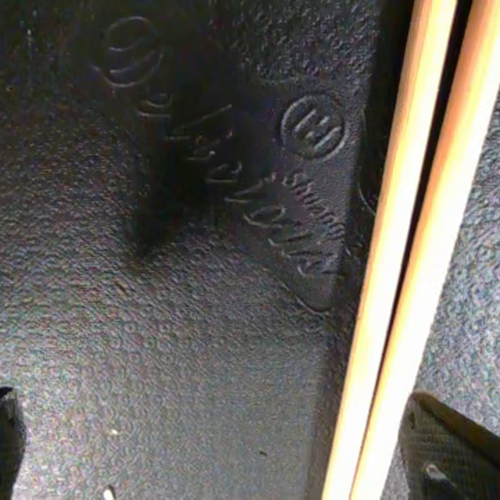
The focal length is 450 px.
chopsticks position in the image: [443, 209]
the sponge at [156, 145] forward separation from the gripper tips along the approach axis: no sponge visible
